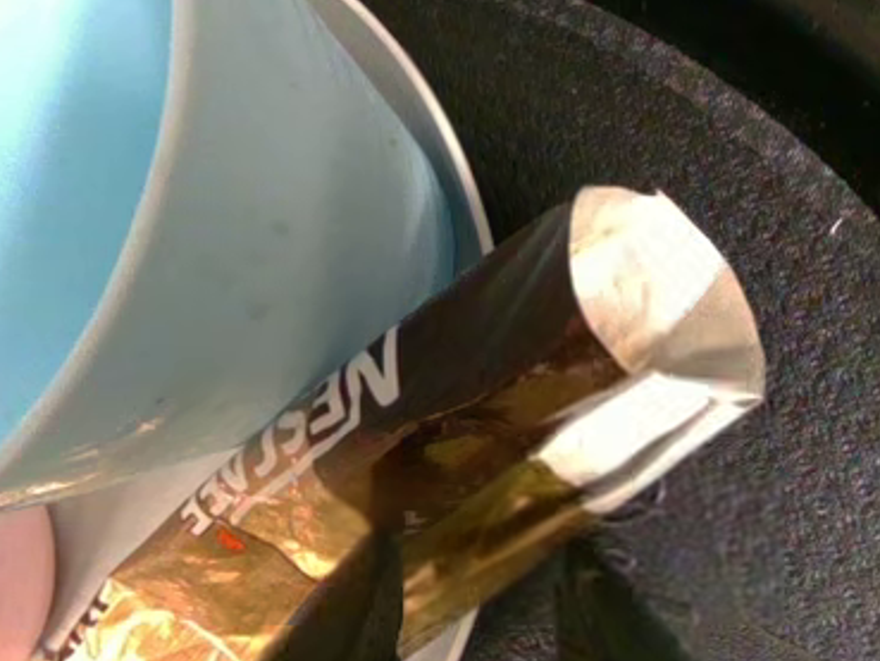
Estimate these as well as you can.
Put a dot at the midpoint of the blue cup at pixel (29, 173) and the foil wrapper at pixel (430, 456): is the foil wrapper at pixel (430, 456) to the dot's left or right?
Right
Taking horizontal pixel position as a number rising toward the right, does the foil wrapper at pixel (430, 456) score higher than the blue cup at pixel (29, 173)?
Yes
